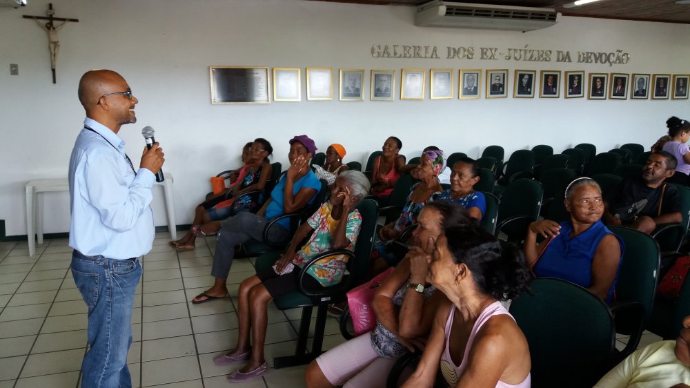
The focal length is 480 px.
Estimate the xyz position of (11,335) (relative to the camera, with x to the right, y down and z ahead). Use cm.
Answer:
(-216, 91, 308)

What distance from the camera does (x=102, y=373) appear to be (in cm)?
189

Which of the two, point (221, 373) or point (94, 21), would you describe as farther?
point (94, 21)

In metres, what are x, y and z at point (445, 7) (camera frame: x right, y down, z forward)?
(1.19, -2.20, 5.64)

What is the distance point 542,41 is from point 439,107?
187cm

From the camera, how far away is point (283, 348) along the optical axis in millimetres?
2883

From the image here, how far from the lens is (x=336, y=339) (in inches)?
117

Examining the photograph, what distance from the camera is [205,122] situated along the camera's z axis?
5.57m

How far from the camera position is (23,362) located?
2.76 meters

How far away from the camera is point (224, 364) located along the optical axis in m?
2.73

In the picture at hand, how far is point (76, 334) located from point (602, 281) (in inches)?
122

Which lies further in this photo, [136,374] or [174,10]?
[174,10]

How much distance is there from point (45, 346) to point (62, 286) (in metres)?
1.08

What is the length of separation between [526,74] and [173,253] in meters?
5.31

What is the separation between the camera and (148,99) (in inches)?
210

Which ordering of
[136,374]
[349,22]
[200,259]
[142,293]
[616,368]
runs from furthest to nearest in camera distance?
[349,22] → [200,259] → [142,293] → [136,374] → [616,368]

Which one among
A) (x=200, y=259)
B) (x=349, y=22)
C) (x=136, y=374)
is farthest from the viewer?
(x=349, y=22)

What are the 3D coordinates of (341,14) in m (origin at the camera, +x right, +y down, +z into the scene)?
(-0.05, -2.20, 5.84)

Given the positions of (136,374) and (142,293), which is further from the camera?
(142,293)

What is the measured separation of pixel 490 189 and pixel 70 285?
141 inches

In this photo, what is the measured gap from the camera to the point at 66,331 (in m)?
3.15

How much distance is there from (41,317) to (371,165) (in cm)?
376

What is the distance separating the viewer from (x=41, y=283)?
13.1 feet
